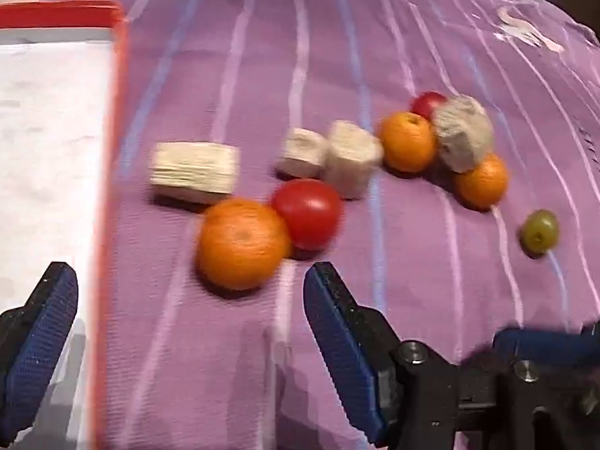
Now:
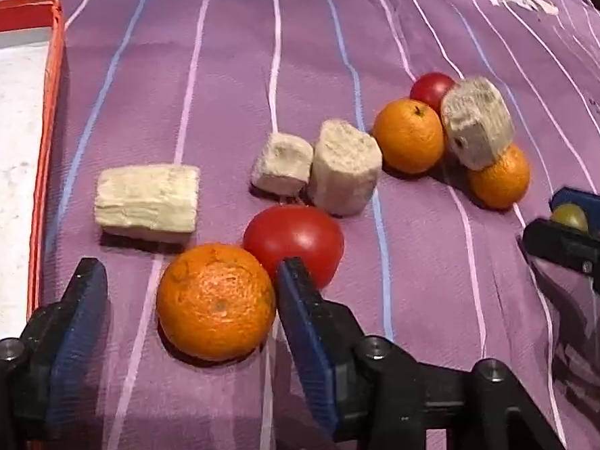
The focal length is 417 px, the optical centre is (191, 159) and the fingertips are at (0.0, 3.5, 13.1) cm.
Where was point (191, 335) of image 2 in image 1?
[221, 259]
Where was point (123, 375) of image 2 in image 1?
[163, 303]
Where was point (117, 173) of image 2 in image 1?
[168, 146]
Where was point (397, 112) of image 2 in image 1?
[396, 121]
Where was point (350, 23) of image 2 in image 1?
[364, 46]
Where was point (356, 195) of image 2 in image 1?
[359, 181]
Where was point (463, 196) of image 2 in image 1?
[449, 195]
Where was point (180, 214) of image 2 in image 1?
[220, 179]
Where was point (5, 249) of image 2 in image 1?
[67, 202]
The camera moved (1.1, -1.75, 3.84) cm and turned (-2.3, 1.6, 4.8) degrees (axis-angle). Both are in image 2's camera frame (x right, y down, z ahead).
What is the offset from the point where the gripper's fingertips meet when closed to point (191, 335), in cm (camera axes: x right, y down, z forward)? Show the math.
In image 1: (221, 259)
Lens distortion: too large to triangulate
Depth ≈ 11.1 cm
Right of the camera ≈ 0.0 cm
Down from the camera ≈ 5.0 cm
Offset = (right, down, depth) - fingertips = (0.0, 5.0, 11.1) - (0.0, 3.5, 13.1) = (0.0, 1.5, -2.0) cm
Between the fingers? yes
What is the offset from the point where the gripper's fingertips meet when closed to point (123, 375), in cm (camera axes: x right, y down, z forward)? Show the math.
In image 1: (163, 303)
Lens distortion: too large to triangulate
Depth ≈ 11.9 cm
Right of the camera ≈ -2.2 cm
Down from the camera ≈ 6.9 cm
Offset = (right, down, depth) - fingertips = (-2.2, 6.9, 11.9) - (0.0, 3.5, 13.1) = (-2.2, 3.4, -1.2) cm
Between the fingers? no
